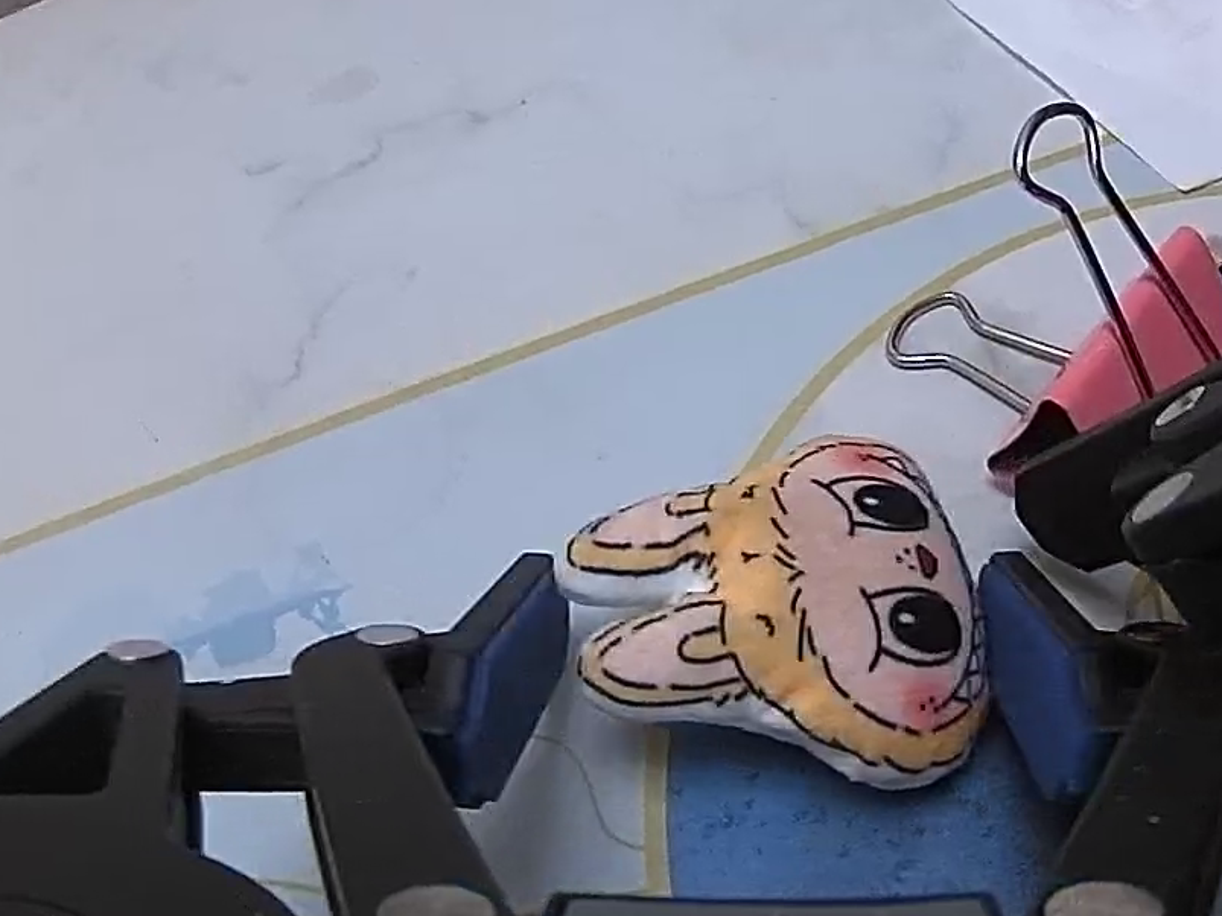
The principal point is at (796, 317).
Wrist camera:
Query: Estimate where the plush is relative to the camera in 3D, returning x, y, z in inches with axes x forward, y left, z up.
Result: (5.4, -0.1, -1.5)
